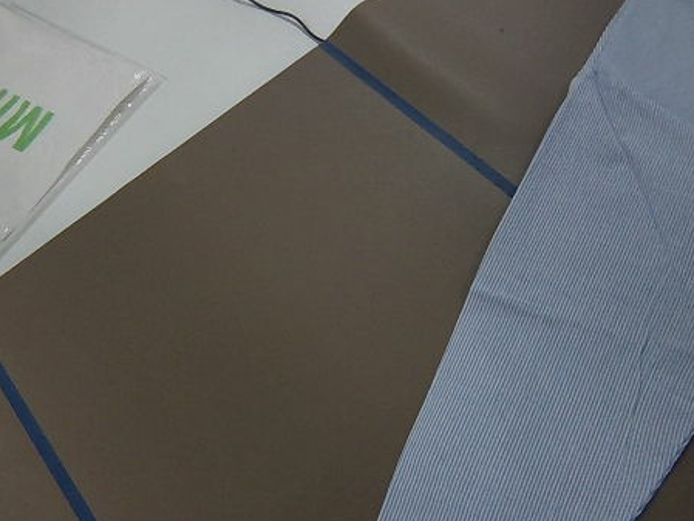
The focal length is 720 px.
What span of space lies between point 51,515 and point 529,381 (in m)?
0.347

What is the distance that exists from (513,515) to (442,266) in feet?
0.620

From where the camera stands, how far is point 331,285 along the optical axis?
0.556 meters

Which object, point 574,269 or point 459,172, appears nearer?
point 574,269

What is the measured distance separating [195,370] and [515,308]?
0.242m

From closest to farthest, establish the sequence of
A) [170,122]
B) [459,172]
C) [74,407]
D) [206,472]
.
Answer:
[206,472] < [74,407] < [459,172] < [170,122]

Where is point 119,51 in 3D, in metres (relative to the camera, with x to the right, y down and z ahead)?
(-0.275, -0.252, 0.884)

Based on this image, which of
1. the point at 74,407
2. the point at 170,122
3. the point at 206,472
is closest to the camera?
the point at 206,472

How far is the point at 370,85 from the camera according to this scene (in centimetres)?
65.2

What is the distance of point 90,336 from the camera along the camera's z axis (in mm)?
565

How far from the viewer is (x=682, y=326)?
1.626 ft

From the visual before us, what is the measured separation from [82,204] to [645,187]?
55.7cm

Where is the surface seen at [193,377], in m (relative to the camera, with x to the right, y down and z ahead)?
(-0.114, 0.088, 0.534)

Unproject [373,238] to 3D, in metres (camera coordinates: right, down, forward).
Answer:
(0.021, -0.017, 0.571)

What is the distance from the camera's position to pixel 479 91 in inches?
24.77

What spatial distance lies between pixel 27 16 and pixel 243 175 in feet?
1.689

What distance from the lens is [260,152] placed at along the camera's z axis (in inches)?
24.93

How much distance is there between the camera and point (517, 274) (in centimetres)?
53.5

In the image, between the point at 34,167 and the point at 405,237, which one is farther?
the point at 34,167

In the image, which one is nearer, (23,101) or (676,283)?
(676,283)

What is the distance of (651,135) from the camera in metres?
0.579

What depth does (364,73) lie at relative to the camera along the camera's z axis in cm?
66.0

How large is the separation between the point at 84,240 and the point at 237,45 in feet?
1.152
